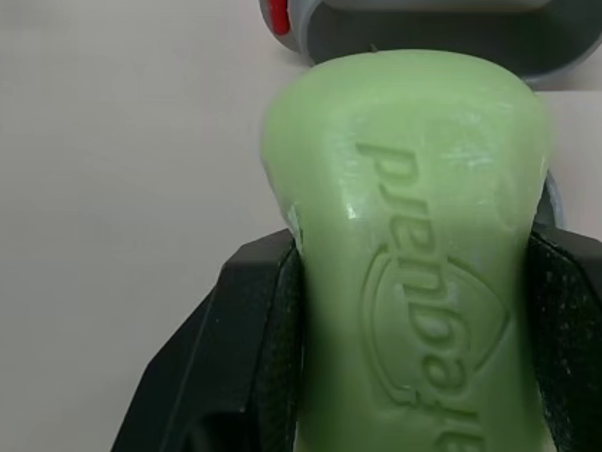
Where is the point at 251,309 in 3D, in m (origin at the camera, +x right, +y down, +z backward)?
(-0.006, 0.010, -0.069)

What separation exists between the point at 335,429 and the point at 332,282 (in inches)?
0.82

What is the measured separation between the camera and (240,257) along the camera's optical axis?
0.264 ft

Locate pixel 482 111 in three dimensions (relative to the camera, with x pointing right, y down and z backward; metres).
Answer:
(0.028, -0.018, -0.085)

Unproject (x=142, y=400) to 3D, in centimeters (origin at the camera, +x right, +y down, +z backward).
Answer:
(-1.7, 1.9, -6.5)

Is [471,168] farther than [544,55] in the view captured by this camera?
No

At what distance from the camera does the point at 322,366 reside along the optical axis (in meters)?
0.08

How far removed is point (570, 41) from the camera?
0.412ft

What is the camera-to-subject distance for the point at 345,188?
0.265 ft

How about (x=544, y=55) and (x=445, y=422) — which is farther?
(x=544, y=55)

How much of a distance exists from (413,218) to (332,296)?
0.02 meters

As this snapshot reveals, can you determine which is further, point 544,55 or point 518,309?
point 544,55

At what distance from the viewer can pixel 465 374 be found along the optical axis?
0.253 ft

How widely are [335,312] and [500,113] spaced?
40mm

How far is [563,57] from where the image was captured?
0.13m

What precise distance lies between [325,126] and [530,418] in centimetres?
5.2

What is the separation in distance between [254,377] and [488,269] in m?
0.04

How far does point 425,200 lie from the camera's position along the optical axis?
0.08 metres

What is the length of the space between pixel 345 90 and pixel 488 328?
4.2 cm

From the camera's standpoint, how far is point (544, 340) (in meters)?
0.08

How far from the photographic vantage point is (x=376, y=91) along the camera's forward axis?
0.283 ft
